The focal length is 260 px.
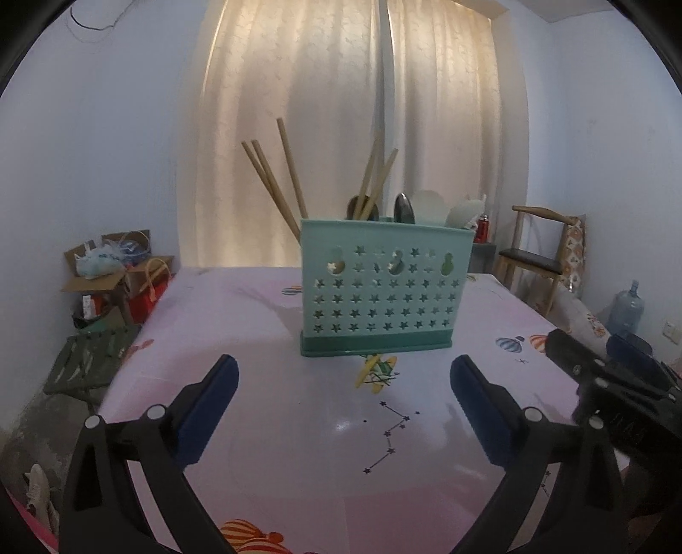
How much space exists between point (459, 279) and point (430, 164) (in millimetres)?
1476

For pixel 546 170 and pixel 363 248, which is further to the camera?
pixel 546 170

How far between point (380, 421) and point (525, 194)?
175.9 centimetres

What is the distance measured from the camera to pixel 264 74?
112.3 centimetres

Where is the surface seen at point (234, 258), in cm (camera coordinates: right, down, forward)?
(-62.9, -16.6, 146.2)

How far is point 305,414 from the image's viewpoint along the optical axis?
0.20 m

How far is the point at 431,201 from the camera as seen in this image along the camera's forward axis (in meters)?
0.28

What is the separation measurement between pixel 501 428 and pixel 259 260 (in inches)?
60.89

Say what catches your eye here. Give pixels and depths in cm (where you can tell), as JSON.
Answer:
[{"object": "folding stool", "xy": [89, 362]}, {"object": "pink tablecloth", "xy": [298, 426], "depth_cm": 18.7}, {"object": "teal utensil holder", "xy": [377, 293], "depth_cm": 26.3}]

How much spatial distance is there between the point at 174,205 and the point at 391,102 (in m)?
1.33

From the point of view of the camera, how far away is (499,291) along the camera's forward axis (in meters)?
0.50

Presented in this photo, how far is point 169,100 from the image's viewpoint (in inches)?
33.18

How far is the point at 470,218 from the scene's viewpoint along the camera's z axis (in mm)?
262

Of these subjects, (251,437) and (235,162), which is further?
(235,162)

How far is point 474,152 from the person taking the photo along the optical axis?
1505mm

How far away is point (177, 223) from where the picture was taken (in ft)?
3.55

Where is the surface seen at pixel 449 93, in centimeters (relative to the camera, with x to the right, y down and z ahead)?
(72.3, -129.1, 129.8)

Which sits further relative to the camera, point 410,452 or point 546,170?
point 546,170
